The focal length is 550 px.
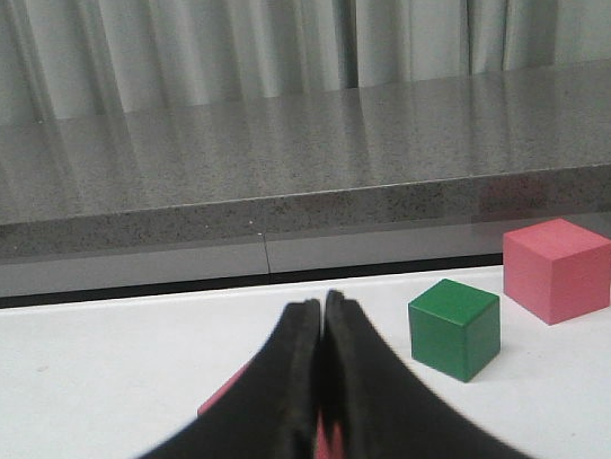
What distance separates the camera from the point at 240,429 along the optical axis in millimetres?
72

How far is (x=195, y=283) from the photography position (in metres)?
0.59

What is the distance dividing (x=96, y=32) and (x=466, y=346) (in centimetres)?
103.0

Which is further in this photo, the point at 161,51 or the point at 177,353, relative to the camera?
the point at 161,51

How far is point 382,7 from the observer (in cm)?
107.3

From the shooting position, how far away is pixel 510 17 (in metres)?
1.05

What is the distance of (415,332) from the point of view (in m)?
0.42

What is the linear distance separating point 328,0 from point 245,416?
1.09m

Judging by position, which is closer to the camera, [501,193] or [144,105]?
[501,193]

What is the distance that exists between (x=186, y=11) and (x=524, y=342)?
906mm

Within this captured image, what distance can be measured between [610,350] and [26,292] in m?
0.55

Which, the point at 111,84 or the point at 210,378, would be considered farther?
the point at 111,84

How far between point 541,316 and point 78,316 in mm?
436

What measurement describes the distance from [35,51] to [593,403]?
1158mm

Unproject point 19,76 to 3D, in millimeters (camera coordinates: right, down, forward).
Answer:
(-588, -317, 1155)

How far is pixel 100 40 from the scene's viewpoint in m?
1.13

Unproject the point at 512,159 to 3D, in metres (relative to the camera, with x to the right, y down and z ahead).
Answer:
(0.205, -0.069, 0.543)

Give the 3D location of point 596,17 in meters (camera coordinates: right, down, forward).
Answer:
(0.568, -0.413, 1.057)

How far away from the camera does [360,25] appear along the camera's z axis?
1068mm

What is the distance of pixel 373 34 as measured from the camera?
1083 millimetres

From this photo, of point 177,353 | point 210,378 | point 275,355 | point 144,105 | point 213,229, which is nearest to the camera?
point 275,355

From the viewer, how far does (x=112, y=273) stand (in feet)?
1.91

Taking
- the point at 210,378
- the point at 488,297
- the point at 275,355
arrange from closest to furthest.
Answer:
1. the point at 275,355
2. the point at 488,297
3. the point at 210,378
